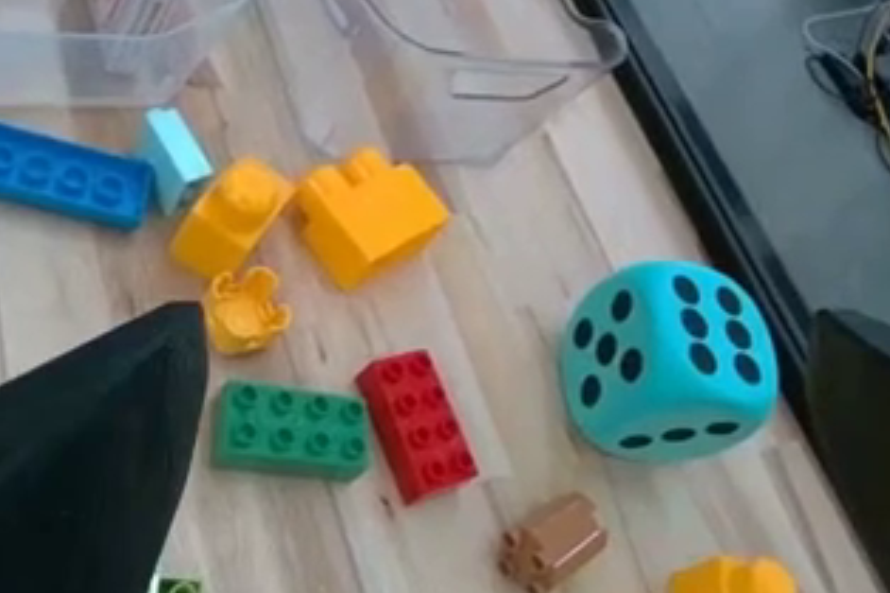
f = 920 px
[request] Of left or right, which half of the picture contains the cyan die @ column 667, row 361?
[reply] Right
[request] If one arm comes in from the left edge of the photo and another from the right, which arm is farther from the cyan die @ column 667, row 361, right or left?
[reply] Left
[request] If the robot kept only the right half of the image, would the green brick @ column 290, row 432 still be visible?
[reply] No
